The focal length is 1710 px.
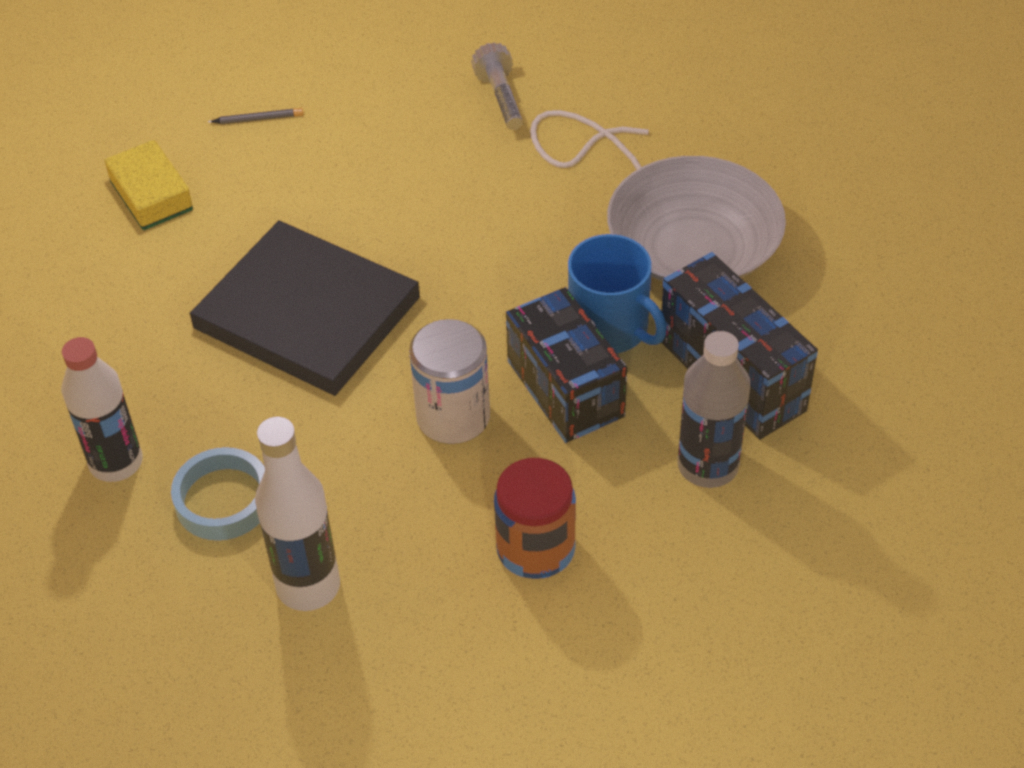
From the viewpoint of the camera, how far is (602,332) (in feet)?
5.69

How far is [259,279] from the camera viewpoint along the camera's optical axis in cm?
180.0

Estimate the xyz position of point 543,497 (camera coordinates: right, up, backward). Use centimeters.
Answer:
(2.8, -10.1, -152.3)

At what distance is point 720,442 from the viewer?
1593 mm

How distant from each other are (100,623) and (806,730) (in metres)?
0.64

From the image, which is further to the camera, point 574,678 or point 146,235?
point 146,235

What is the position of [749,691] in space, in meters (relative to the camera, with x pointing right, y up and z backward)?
(0.210, -0.271, -1.508)

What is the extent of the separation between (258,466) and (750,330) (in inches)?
19.36

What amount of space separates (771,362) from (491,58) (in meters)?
0.59

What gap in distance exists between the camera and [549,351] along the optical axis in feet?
5.44

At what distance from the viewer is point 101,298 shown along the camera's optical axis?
1824 mm

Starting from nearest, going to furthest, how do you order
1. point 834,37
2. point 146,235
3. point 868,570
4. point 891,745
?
point 891,745
point 868,570
point 146,235
point 834,37

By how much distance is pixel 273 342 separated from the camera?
174.4 centimetres

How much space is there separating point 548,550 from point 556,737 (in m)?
0.17

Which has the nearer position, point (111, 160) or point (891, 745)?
point (891, 745)

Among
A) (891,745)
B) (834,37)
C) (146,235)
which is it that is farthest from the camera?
(834,37)

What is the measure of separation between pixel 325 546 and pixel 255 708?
155 mm

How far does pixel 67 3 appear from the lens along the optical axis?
214.3cm

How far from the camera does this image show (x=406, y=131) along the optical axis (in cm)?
197.9

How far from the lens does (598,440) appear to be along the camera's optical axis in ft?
5.54

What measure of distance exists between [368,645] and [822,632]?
41.1cm

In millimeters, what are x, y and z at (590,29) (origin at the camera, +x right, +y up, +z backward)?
(96, 433, -2088)
